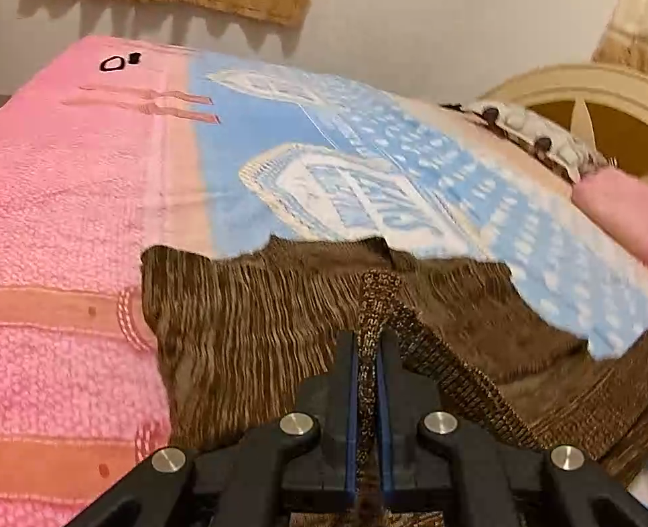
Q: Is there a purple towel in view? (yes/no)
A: no
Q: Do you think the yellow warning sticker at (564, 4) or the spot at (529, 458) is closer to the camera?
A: There isn't a yellow warning sticker in this view.
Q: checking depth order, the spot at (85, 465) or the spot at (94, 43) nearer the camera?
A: Of the spot at (85, 465) and the spot at (94, 43), the one in front from the camera's view is the spot at (85, 465).
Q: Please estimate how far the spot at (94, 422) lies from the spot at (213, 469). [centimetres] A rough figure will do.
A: Going straight from the spot at (94, 422) to the spot at (213, 469) covers 17 cm.
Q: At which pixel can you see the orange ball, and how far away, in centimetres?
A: This image doesn't seem to have an orange ball in it.
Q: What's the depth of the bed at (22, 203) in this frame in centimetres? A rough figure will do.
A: The camera sees the bed at (22, 203) at a depth of 30 cm.
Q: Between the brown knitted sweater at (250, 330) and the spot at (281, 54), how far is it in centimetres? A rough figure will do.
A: A string stretched from the spot at (281, 54) to the brown knitted sweater at (250, 330) would measure 204 cm.
